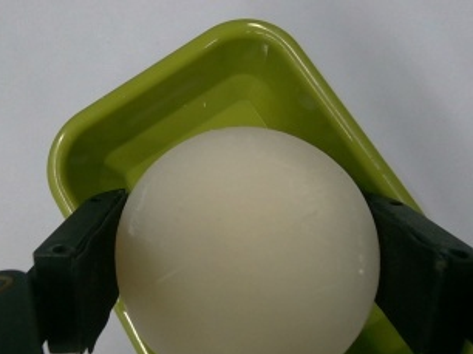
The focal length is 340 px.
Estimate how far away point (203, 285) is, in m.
0.075
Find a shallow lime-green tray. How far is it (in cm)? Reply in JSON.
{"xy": [240, 79], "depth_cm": 12.8}
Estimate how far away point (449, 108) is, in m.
0.132
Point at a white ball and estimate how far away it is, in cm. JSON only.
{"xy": [249, 265], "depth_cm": 7.4}
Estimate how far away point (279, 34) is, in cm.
11.1
